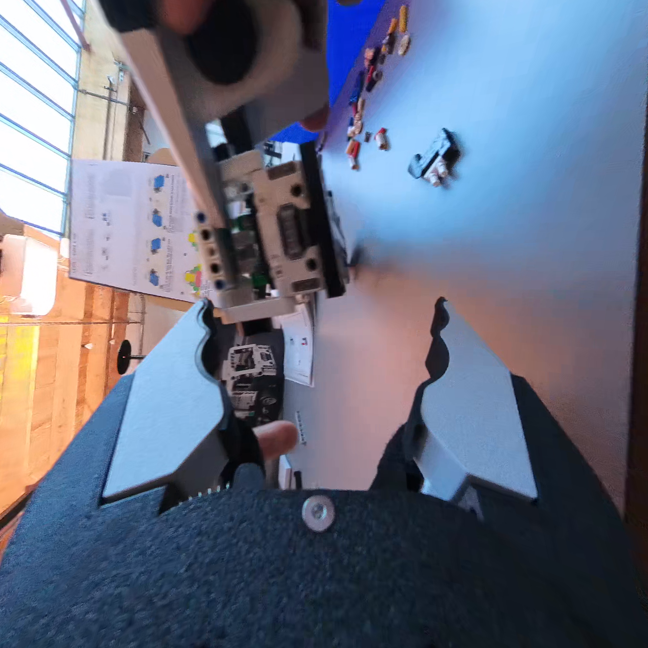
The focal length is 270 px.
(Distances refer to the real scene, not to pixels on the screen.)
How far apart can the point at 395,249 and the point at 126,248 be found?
664 mm

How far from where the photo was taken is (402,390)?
0.700 ft

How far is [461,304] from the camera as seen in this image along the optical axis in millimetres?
169

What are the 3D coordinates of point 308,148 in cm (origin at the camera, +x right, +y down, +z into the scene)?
(-0.6, -7.3, 11.3)

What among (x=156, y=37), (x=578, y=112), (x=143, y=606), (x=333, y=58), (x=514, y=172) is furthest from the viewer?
(x=333, y=58)

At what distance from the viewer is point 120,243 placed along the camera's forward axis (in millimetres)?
636

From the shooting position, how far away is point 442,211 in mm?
189

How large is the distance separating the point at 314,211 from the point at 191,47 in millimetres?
67

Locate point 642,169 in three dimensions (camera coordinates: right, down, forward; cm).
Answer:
(11.5, -5.6, 9.8)

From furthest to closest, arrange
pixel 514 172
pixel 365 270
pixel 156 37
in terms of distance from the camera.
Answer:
pixel 365 270 → pixel 514 172 → pixel 156 37

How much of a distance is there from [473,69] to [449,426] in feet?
0.73

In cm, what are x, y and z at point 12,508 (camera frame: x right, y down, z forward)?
(-377.9, 223.2, 329.7)

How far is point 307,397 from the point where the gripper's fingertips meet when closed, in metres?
0.31

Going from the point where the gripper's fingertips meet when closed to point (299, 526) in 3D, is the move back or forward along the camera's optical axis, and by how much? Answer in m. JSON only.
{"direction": "back", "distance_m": 0.105}

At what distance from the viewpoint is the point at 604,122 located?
0.11m

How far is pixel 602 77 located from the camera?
0.11m

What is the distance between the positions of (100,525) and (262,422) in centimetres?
53.4

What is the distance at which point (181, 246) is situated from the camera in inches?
23.70

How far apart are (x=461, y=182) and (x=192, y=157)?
0.16 metres

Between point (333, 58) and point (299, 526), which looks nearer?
point (299, 526)

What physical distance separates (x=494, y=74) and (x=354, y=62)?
27.8cm

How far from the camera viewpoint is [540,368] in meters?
0.12

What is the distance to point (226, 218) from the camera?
0.13 m

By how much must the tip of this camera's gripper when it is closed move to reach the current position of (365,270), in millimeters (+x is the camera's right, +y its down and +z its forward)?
(43, -42, 133)

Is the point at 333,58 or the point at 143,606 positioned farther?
the point at 333,58

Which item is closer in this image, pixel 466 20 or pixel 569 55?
pixel 569 55

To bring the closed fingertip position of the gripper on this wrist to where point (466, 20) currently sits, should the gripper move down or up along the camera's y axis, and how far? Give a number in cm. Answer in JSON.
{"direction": "up", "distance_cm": 18.7}
